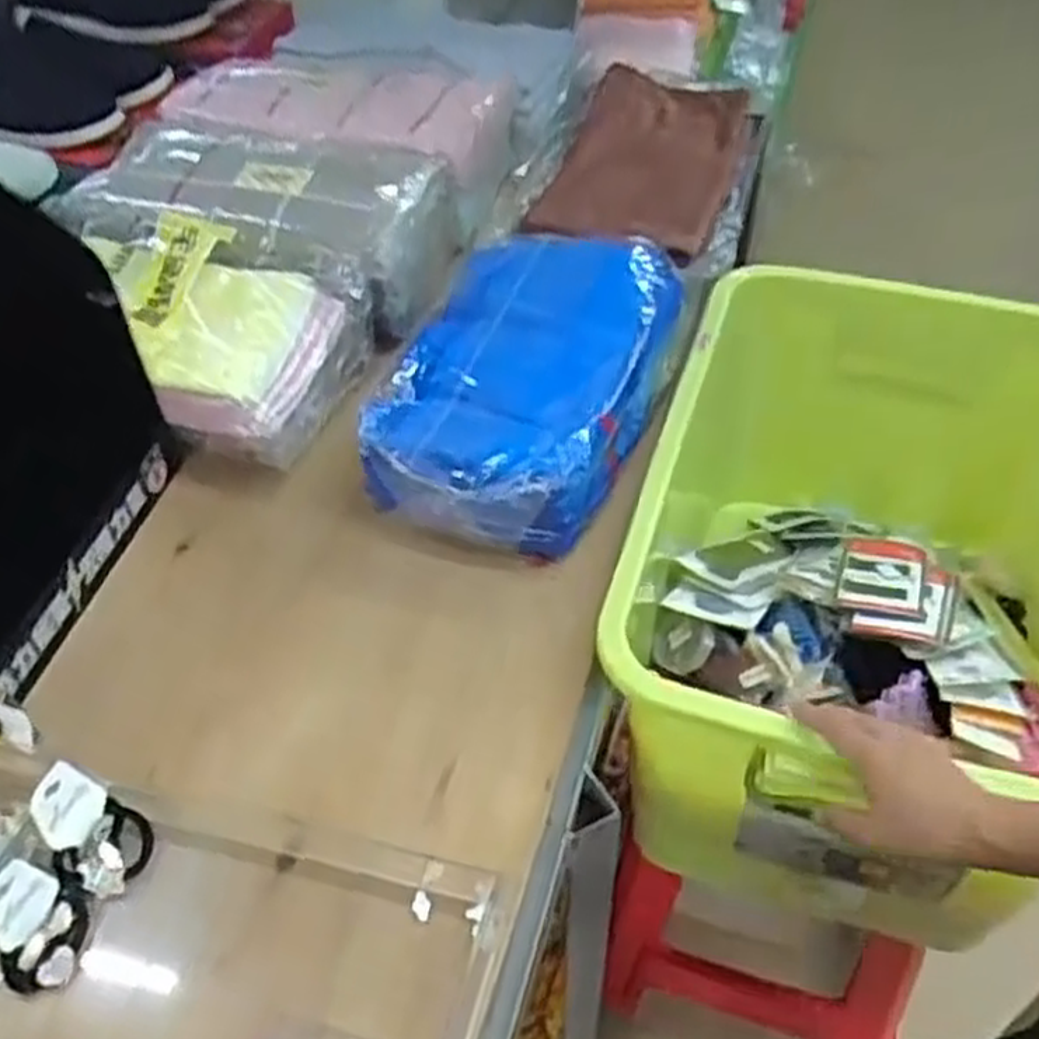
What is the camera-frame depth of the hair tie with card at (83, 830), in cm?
64.5
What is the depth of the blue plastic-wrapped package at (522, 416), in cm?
90.1
